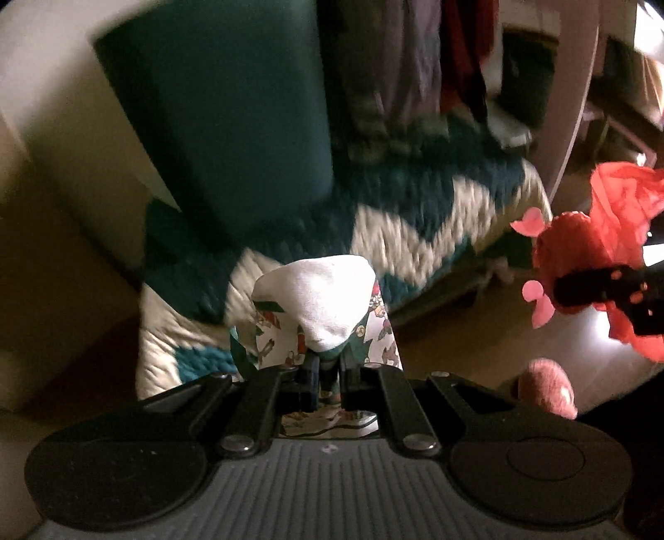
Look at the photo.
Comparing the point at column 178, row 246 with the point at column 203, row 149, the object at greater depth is the point at column 178, row 246.
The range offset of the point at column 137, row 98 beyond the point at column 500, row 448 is 14.0 cm.
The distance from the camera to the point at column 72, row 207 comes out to 56.3 cm.
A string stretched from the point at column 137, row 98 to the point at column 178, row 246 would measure 21.2 cm.
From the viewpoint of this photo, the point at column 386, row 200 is 37.1 cm away.
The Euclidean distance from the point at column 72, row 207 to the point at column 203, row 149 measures 62.0 cm.
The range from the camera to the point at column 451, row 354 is 62.2 cm.
